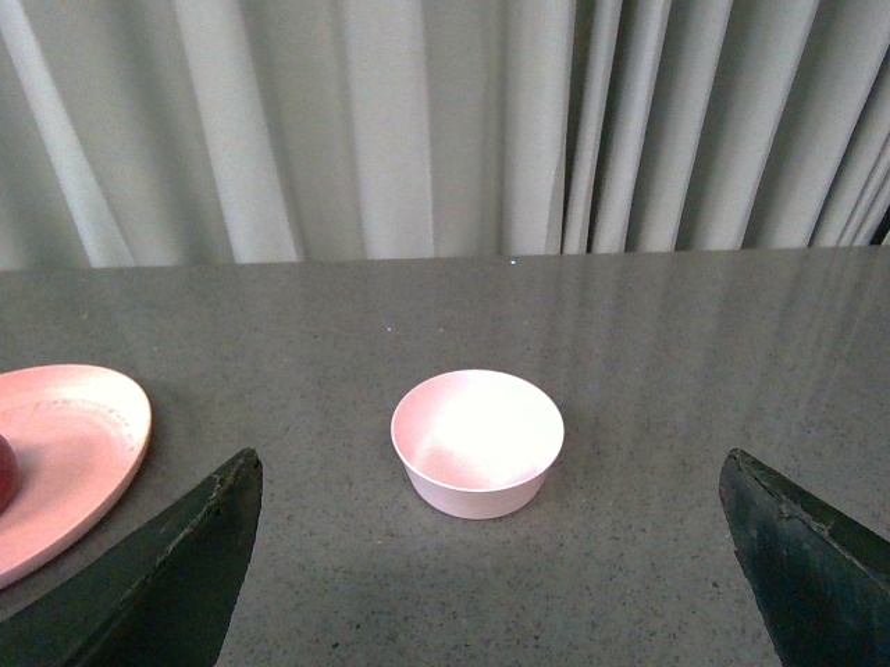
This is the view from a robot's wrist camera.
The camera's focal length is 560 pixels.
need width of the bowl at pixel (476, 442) 117 mm
